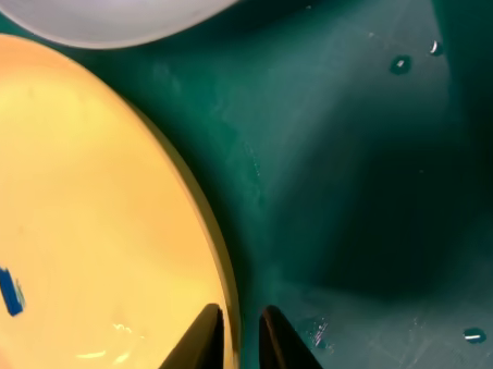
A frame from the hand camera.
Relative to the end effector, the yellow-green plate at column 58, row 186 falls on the left.
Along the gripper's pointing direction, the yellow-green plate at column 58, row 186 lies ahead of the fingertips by 5.0cm.
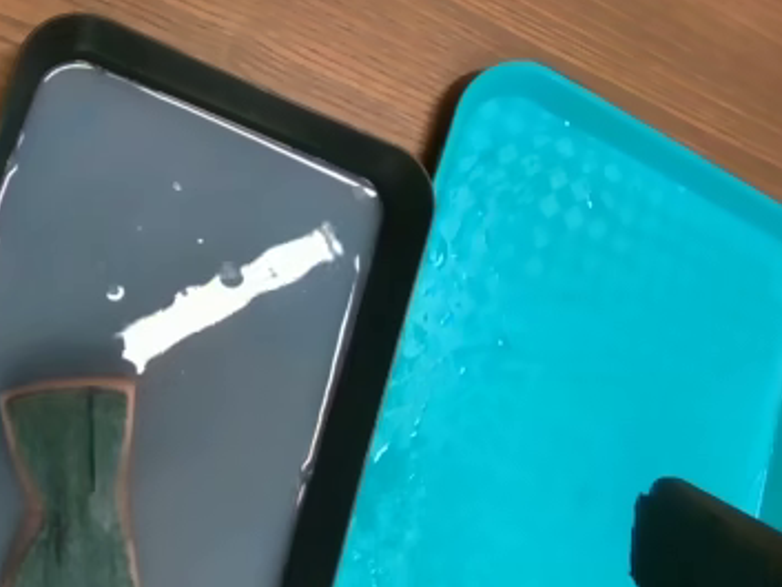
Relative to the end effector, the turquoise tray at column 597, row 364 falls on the right.
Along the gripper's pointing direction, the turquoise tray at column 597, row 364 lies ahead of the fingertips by 26.0cm.
